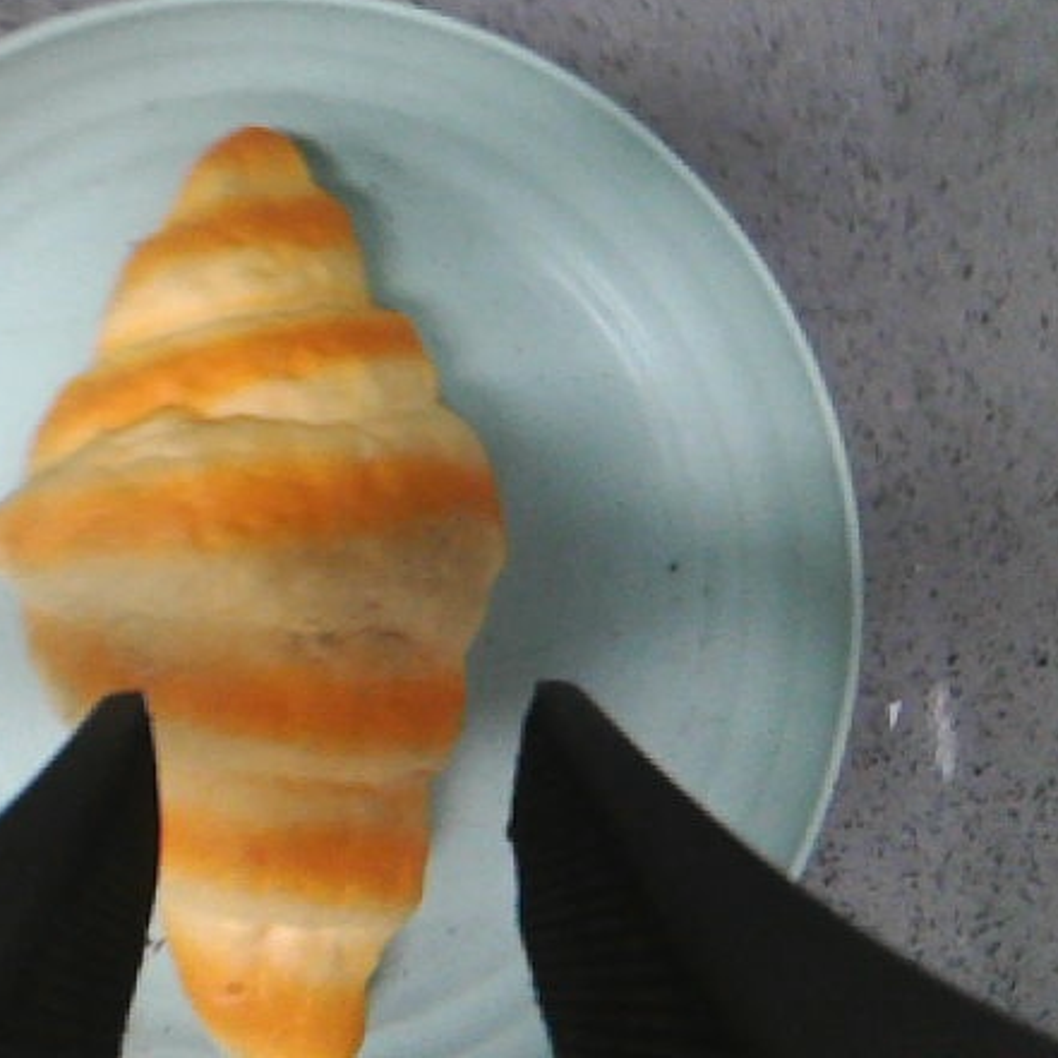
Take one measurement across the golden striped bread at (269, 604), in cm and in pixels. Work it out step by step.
True size ~ 7.9 cm
Edges: (59, 702), (496, 499)
Size in the image = sqrt((496 - 59)**2 + (702 - 499)**2) = 482 px
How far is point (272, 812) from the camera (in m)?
0.181
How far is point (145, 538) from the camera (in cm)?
17.2
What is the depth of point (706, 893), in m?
0.078
